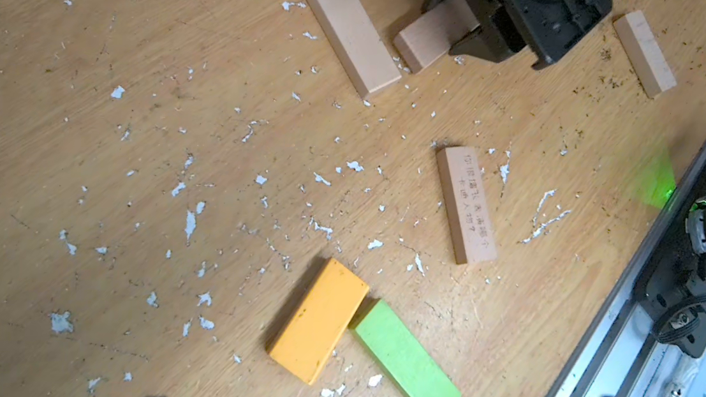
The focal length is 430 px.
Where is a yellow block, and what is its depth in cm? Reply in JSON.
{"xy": [303, 346], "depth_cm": 23.4}
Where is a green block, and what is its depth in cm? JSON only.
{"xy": [409, 365], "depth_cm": 25.4}
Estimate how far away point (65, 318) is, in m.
0.212
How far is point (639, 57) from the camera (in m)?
0.397
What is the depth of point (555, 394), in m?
0.300
